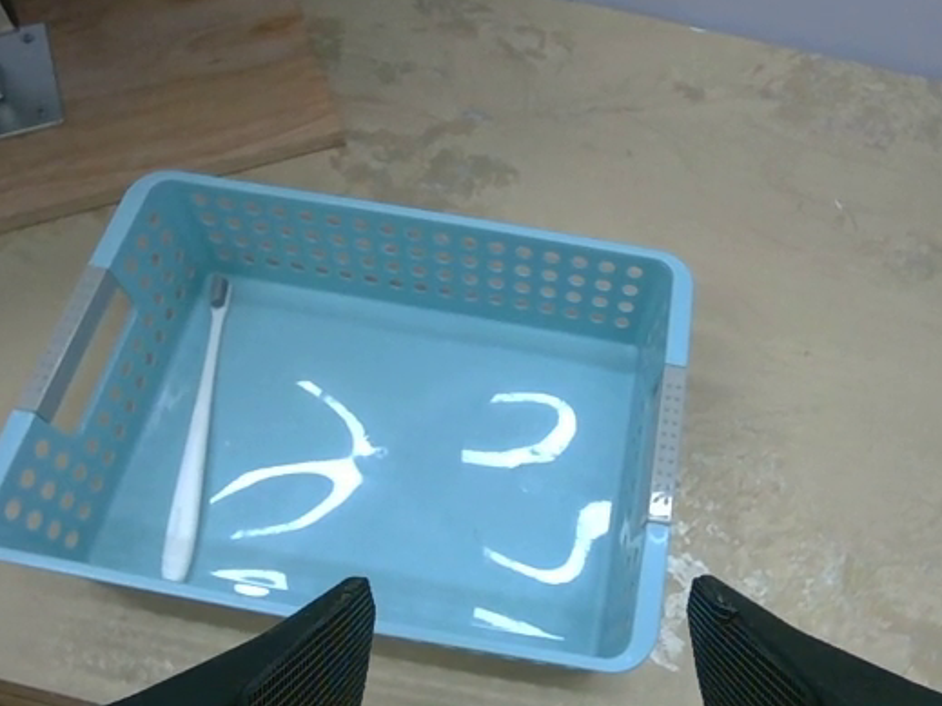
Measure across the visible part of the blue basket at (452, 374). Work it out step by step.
Actual size ≈ 29.5 cm
Edge pixels: (42, 361), (675, 469)
Size in the image = √((675 − 42)² + (469 − 361)²) = 642 px
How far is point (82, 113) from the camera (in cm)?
51.9
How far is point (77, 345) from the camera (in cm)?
37.2
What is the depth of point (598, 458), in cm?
43.9
